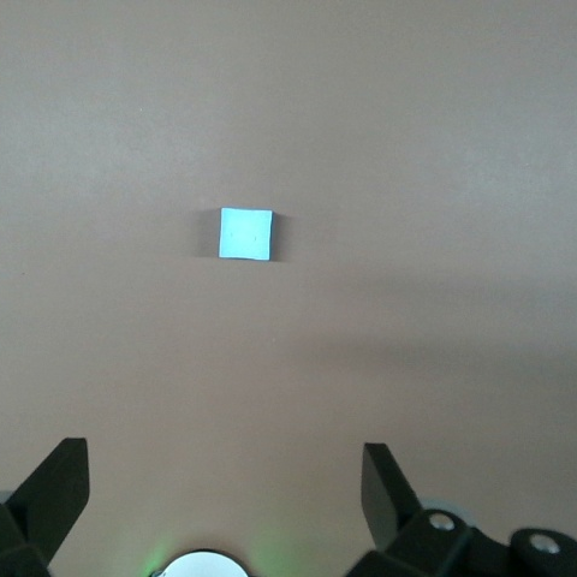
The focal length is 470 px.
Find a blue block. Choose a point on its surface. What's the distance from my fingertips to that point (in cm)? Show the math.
Where the fingertips would meet: at (225, 469), depth ≈ 16.4 cm
Blue block: at (247, 227), depth ≈ 56.2 cm
Ahead = object depth − fingertip depth = 56.2 − 16.4 = 39.8 cm
Right of the fingertips ≈ 0.1 cm
Down from the fingertips ≈ -14.2 cm
Distance = √(ahead² + right² + down²) = √(39.8² + 0.1² + (-14.2)²) = 42.3 cm
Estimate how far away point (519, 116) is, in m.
0.587
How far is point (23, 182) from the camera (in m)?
0.608
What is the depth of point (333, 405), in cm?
66.2
